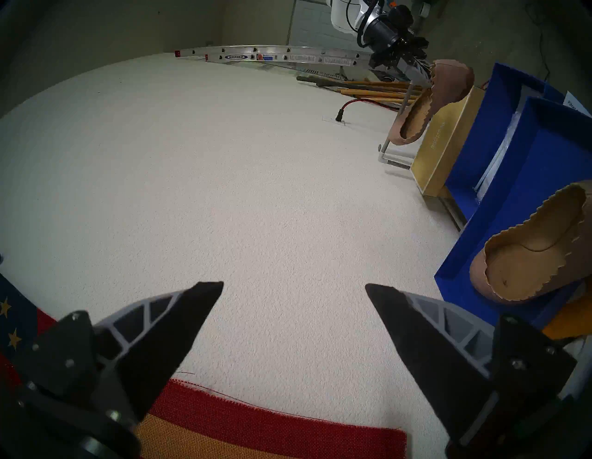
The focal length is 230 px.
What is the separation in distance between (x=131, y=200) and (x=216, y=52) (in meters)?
2.141

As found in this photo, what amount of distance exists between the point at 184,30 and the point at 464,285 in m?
3.700

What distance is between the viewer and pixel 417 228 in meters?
0.540

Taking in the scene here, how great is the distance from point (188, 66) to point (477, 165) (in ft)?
6.854

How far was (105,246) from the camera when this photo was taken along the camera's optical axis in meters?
0.339

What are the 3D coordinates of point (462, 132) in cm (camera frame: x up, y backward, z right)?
(21.5, -45.4, 37.9)

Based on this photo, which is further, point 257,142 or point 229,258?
point 257,142

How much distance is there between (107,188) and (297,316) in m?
0.481

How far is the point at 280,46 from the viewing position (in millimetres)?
1796

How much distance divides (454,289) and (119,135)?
0.930 metres

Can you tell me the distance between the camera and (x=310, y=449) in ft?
0.647

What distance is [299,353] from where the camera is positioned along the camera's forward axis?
0.934 ft

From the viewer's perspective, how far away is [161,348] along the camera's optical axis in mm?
70

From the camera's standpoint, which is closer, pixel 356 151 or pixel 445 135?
pixel 445 135

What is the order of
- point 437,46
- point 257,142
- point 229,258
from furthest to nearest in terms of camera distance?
1. point 437,46
2. point 257,142
3. point 229,258

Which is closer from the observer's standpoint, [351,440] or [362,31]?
[351,440]

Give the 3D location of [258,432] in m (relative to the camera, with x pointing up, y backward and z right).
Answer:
(-0.215, -0.204, -0.038)

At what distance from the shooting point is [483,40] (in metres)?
1.446

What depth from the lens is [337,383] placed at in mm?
265

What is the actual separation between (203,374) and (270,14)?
4744 millimetres

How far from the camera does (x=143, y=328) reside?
68mm

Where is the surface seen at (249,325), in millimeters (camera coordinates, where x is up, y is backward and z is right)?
(-134, -300, -61)

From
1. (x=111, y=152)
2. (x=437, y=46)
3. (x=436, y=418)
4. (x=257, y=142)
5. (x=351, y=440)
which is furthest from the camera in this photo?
(x=437, y=46)
